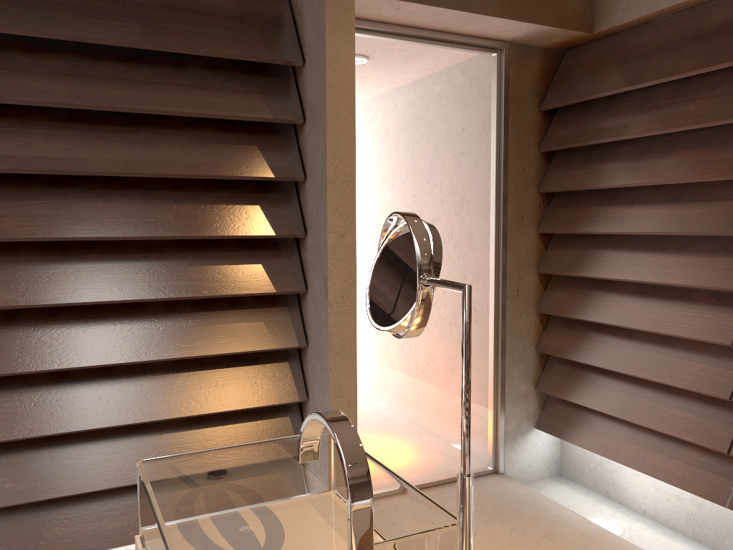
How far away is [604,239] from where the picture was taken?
9.02 feet

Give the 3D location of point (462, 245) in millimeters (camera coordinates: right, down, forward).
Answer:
(431, -134, 2861)

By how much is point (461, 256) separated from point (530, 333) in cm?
53

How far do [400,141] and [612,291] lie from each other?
1.10 metres

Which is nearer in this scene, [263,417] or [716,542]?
[263,417]

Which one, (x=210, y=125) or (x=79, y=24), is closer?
(x=79, y=24)

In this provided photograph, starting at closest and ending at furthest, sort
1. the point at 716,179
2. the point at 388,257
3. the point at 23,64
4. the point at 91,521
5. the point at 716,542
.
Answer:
the point at 388,257 → the point at 23,64 → the point at 91,521 → the point at 716,179 → the point at 716,542

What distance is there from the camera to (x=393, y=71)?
2.65 meters

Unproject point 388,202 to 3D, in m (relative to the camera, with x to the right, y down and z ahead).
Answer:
(0.09, -0.31, 2.68)

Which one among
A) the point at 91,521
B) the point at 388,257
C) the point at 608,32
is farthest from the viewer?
the point at 608,32

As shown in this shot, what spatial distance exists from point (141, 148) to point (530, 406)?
6.96ft

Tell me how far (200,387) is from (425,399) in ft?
3.69

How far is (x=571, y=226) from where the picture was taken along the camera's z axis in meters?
2.81

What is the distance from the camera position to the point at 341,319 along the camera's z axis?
6.69 ft

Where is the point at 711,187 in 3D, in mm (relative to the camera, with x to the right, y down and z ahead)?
(1248, -318, 2299)

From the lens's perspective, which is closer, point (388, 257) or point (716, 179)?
point (388, 257)

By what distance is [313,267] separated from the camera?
6.95 feet

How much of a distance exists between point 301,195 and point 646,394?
1.59 m

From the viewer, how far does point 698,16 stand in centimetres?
236

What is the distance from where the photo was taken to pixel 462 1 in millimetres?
2450

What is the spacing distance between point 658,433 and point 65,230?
7.48ft

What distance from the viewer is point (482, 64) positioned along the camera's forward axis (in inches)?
112

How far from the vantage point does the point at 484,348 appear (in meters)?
2.95
